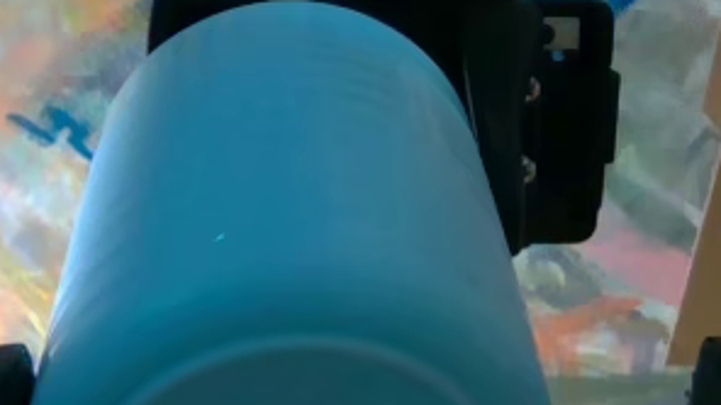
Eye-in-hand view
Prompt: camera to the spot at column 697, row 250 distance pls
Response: about 105.6 centimeters

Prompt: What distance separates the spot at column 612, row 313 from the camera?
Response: about 111.7 centimeters

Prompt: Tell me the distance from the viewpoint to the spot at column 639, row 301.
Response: about 110.3 centimeters

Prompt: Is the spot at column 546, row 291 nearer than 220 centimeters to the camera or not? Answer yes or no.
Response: yes

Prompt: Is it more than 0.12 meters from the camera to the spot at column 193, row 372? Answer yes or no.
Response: no

